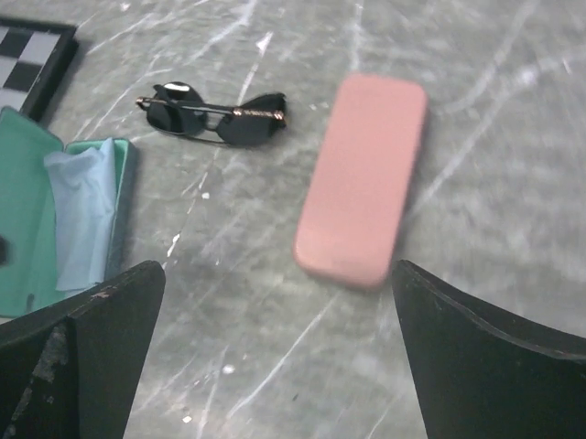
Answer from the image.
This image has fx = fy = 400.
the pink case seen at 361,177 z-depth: 29 centimeters
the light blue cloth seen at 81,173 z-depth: 36 centimeters
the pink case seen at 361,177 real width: 7 centimeters
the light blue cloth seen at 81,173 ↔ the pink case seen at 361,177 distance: 25 centimeters
